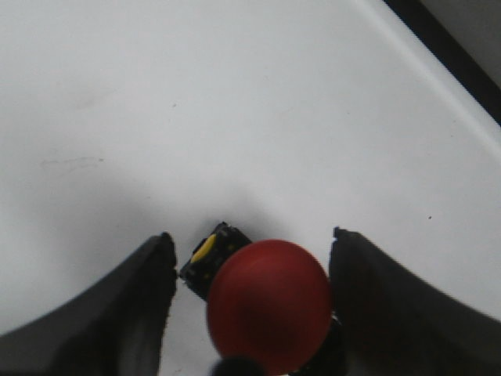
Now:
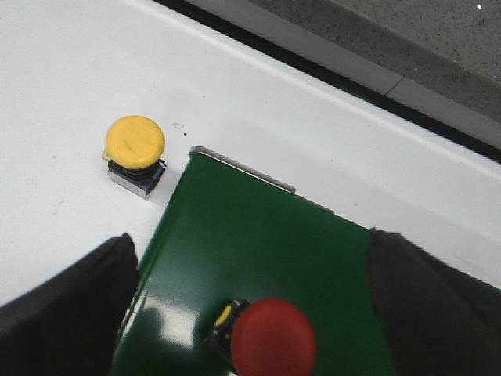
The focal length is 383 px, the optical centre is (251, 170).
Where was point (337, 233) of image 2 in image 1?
out of view
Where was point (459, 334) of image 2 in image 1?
on the gripper
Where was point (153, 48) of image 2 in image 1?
[376, 109]
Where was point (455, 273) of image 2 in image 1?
on the gripper
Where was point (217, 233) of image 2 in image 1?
out of view
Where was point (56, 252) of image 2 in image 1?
out of view
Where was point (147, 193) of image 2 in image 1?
out of view
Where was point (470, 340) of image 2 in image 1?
on the gripper
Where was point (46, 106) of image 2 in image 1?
[196, 183]
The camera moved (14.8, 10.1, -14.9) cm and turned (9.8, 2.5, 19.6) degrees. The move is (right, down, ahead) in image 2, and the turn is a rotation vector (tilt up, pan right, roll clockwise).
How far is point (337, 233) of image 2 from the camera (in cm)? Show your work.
Match in image 1: out of view, so can't triangulate
Depth by eye ~ 27.8 cm
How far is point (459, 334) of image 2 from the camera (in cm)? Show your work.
Match in image 1: it moves with the camera, so can't triangulate
Depth by eye ~ 7.2 cm
